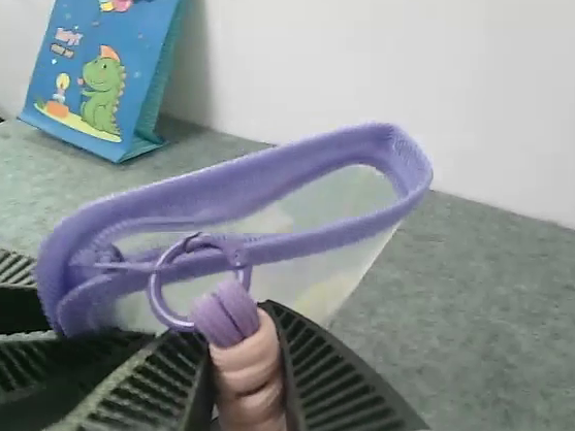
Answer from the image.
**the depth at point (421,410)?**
Approx. 30.0 centimeters

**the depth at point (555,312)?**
Approx. 37.1 centimeters

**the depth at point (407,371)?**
Approx. 32.3 centimeters

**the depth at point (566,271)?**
Approx. 41.2 centimeters

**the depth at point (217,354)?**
Approx. 10.8 centimeters

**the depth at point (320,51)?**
Approx. 51.3 centimeters

